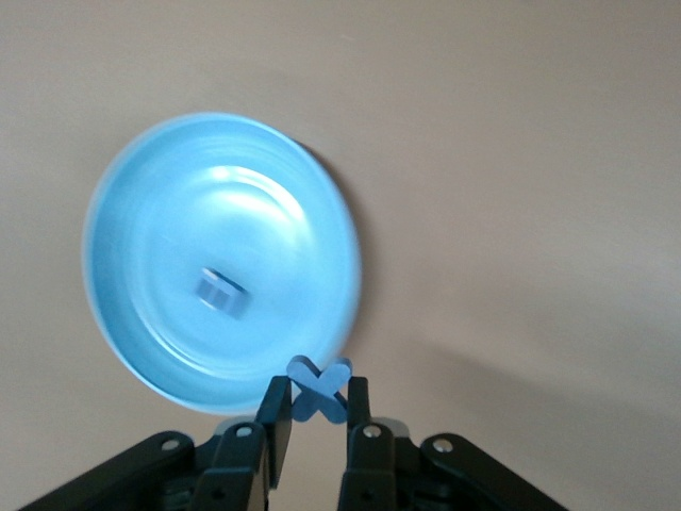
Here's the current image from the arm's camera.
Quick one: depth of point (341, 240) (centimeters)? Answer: 25.6 centimeters
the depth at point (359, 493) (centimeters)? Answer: 8.6 centimeters
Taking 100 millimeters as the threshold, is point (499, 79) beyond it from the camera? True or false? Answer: true
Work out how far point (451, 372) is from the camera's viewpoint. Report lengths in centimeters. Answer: 26.9 centimeters
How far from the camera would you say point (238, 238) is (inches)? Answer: 11.5 inches
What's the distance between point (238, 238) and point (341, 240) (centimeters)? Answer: 8.1 centimeters
